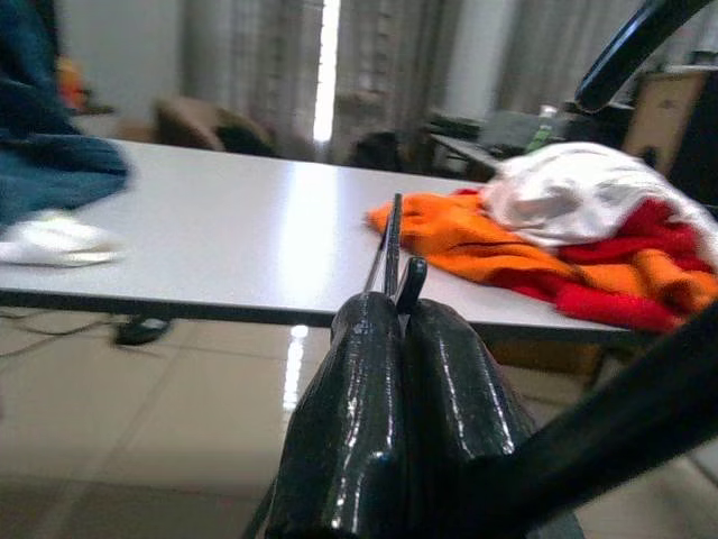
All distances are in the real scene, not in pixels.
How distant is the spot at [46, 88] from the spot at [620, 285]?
0.657 m.

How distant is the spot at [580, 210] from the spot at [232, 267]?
0.340 m.

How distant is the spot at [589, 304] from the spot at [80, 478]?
1.081 m.

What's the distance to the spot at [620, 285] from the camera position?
0.415 m.

